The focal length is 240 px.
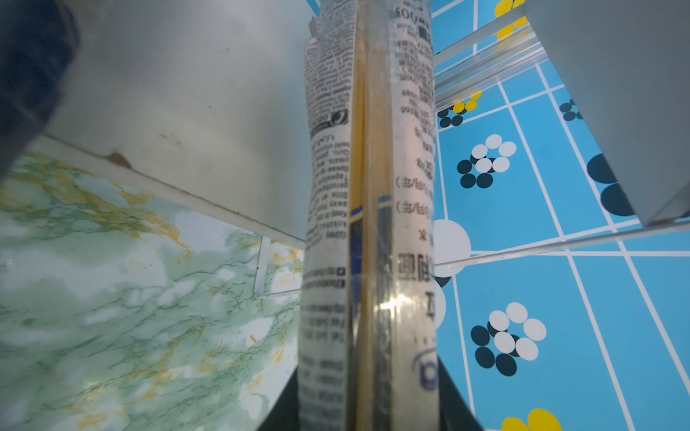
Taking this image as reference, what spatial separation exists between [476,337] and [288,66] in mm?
331

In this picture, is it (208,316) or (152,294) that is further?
(208,316)

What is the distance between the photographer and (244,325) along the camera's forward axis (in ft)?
0.832

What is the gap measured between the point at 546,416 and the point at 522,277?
0.131 meters

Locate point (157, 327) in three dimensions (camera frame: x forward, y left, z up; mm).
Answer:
(193, 166, -89)

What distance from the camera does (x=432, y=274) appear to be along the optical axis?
0.064 m

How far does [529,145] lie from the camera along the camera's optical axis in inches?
12.53

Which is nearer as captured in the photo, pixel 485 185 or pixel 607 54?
pixel 607 54

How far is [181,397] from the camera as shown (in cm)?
19.5

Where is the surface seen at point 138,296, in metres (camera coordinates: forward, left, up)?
(0.188, 0.177, -0.064)

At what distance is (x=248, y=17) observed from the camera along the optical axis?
13.5 cm

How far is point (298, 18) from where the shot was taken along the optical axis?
18.0 centimetres

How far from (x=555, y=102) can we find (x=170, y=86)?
40.2 centimetres

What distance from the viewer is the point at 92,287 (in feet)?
0.553

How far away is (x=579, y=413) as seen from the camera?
0.236 metres

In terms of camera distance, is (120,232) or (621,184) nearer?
(621,184)

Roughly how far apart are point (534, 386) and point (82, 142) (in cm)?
37.7

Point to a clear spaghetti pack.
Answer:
(369, 187)
